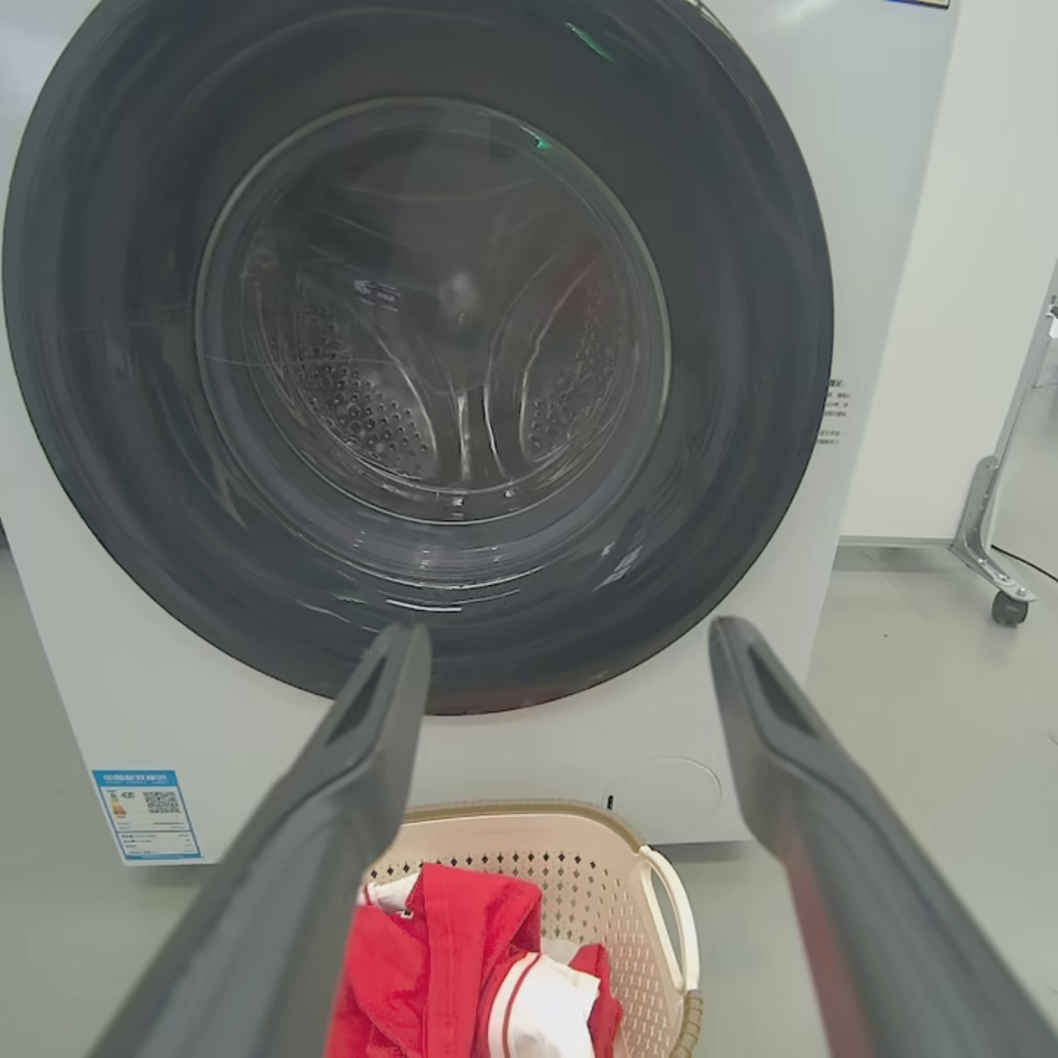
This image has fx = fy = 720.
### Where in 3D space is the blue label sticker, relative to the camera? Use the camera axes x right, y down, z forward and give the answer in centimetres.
(-32.4, 22.6, 55.4)

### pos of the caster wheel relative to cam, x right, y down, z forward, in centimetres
(67.0, 15.5, 104.8)

